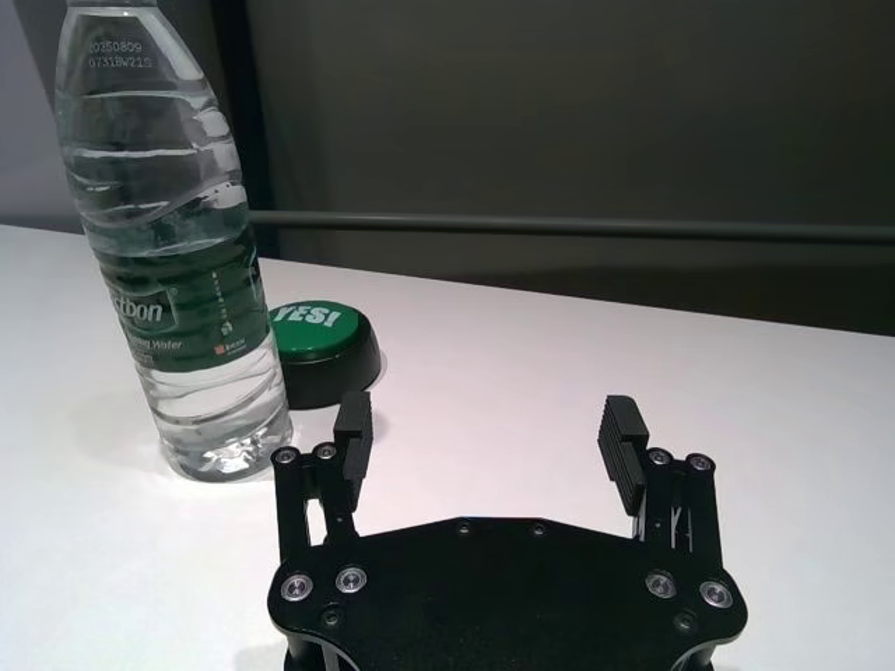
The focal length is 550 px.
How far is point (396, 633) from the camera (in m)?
0.095
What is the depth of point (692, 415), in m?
0.329
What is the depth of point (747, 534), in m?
0.254
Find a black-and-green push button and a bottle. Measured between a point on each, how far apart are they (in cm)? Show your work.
Black-and-green push button: pixel (327, 345), depth ~ 33.0 cm
Bottle: pixel (150, 160), depth ~ 19.8 cm
Difference across the image ~ 7.7 cm
Depth difference = 33.0 - 19.8 = 13.2 cm
Total distance = sqrt(difference across the image**2 + depth difference**2) = sqrt(7.7**2 + 13.2**2) = 15.3 cm
